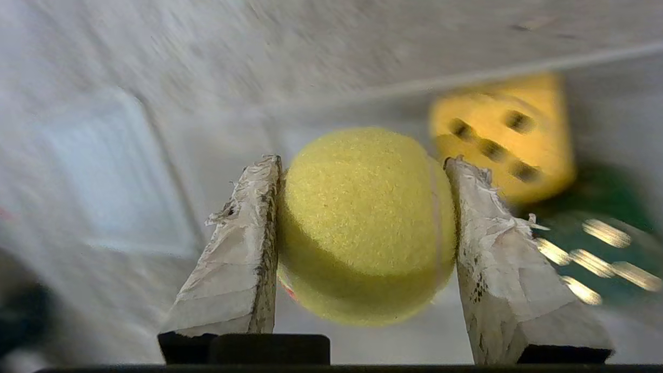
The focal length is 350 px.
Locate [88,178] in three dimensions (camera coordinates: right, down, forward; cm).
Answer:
(-36.0, -1.1, 51.5)

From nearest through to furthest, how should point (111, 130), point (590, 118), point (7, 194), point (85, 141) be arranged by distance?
point (590, 118) → point (111, 130) → point (85, 141) → point (7, 194)

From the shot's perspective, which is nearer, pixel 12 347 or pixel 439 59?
pixel 439 59

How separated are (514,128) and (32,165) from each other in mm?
786

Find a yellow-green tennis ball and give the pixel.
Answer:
[365,225]

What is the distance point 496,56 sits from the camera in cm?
19.1

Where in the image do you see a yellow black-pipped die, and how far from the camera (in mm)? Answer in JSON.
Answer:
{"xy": [503, 135], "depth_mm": 146}

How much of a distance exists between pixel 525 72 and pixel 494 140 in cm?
6.6

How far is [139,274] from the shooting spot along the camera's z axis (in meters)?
0.547

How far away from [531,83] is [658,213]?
0.110 m

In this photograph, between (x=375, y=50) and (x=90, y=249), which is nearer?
(x=375, y=50)

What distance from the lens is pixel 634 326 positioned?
197 mm

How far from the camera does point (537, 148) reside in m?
0.142

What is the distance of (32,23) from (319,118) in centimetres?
44.7

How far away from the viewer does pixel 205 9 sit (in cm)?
28.5

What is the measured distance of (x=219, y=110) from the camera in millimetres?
317

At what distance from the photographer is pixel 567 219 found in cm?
14.8

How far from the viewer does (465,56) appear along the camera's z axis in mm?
199

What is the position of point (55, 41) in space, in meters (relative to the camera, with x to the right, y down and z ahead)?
(-0.343, -0.181, 0.433)
